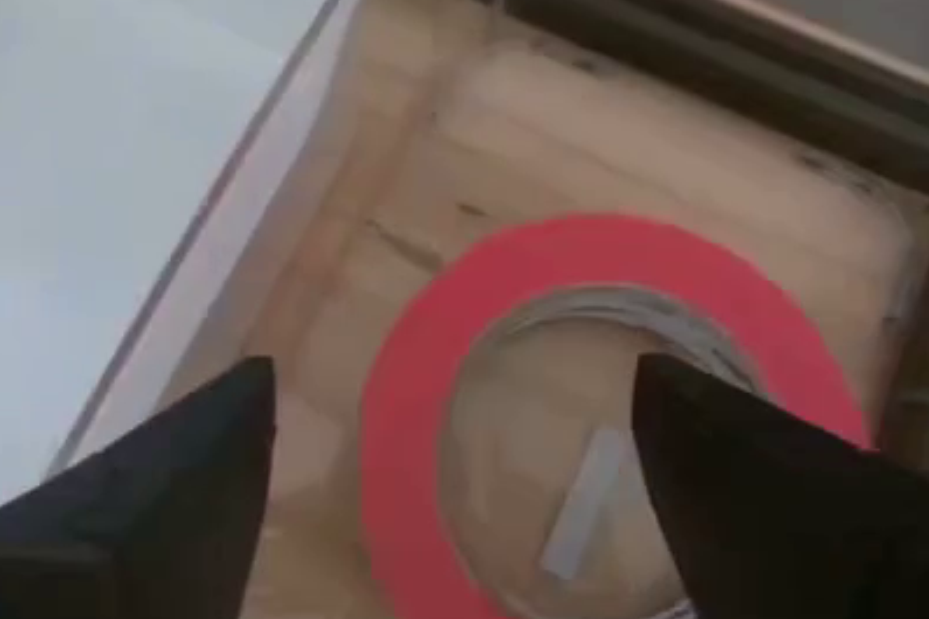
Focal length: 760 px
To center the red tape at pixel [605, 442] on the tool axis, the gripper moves 4.4 centimeters to the right and 5.6 centimeters down.
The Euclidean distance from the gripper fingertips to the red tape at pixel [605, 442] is 9.8 centimeters.
